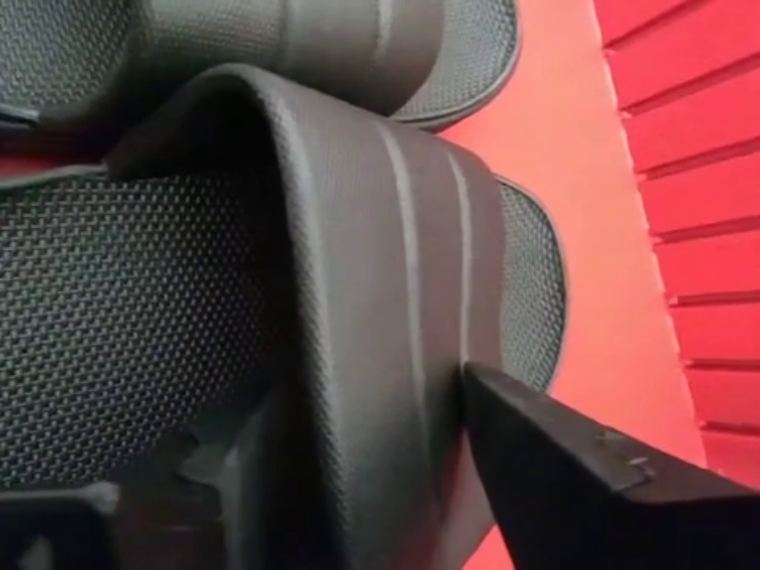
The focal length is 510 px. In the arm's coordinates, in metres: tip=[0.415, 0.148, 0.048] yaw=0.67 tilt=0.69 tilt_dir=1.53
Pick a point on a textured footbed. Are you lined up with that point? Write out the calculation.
Textured footbed: at (22, 54)
Going straight down, the gripper lands at: (374, 379)
Error right in the image ~ -0.071 m
Error up in the image ~ 0.062 m
Image right, in the arm's axes = (cos(yaw), sin(yaw)) = (cos(0.67), sin(0.67)) = (0.784, 0.621)
Image up, in the arm's axes = (-sin(yaw), cos(yaw)) = (-0.621, 0.784)
Move = error right * image right + error up * image up = -0.071 * (0.784, 0.621) + 0.062 * (-0.621, 0.784) = (-0.094, 0.005) m
New position = tip + move = (0.415, 0.148) + (-0.094, 0.005) = (0.321, 0.153) m
Length of the move = sqrt((-0.094)**2 + 0.005**2) = 0.094 m
Lined up (within 0.02 m)? 0.094 >= 0.02, so no
